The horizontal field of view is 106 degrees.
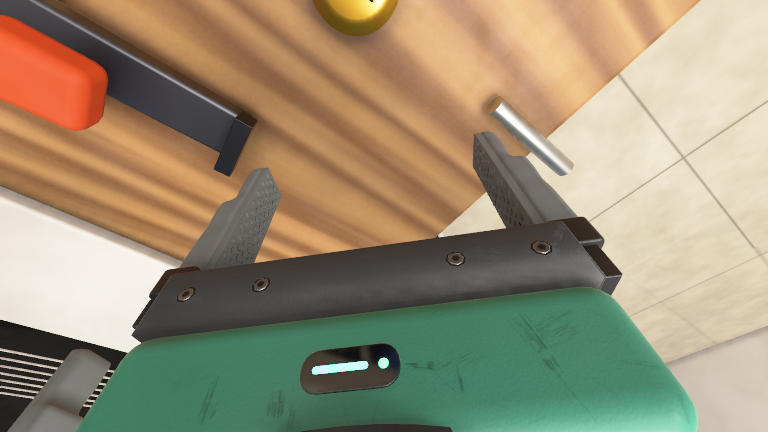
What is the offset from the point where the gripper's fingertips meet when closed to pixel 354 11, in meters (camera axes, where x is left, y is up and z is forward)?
(0.011, 0.098, 0.017)

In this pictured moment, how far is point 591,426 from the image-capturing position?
0.044 m

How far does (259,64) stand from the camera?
21.5 centimetres

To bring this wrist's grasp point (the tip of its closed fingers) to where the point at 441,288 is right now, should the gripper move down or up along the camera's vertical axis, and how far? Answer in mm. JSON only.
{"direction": "down", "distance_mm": 44}

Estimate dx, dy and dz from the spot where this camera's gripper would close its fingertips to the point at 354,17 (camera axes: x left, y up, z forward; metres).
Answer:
(0.011, 0.095, 0.019)

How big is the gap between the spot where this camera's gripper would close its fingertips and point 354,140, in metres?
0.102

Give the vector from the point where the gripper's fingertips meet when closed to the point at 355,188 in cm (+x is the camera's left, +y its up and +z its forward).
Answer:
(2.1, 0.0, 12.5)

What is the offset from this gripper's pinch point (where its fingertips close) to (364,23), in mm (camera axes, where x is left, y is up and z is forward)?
(5, 93, 21)

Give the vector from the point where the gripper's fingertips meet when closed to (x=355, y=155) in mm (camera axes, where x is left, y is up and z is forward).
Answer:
(19, 27, 102)

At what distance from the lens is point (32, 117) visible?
233 millimetres

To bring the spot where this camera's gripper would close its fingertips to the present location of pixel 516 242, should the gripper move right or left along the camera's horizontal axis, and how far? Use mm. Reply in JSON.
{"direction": "right", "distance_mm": 40}

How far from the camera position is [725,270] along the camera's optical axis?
5.336 ft

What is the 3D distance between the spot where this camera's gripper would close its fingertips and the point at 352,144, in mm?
104

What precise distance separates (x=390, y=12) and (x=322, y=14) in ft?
0.140

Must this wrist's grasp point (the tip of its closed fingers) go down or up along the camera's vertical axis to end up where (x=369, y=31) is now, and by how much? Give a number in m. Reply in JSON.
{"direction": "up", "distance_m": 0.092}

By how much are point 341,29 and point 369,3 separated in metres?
0.023

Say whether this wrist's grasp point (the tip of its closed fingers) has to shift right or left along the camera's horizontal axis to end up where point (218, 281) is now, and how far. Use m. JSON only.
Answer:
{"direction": "left", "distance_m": 0.038}

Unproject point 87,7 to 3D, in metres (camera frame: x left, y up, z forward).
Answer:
(0.193, 0.136, 0.191)

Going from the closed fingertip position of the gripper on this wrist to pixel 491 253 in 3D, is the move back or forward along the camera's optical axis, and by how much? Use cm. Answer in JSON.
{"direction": "back", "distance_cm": 9.0}

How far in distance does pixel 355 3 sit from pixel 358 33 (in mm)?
17
